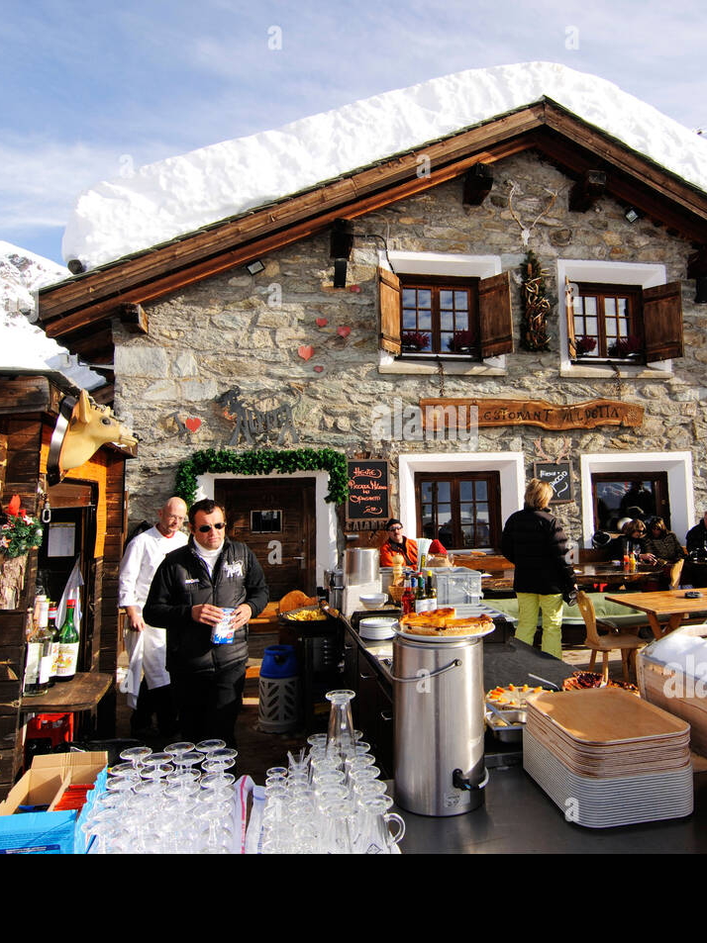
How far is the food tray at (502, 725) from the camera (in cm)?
258.0
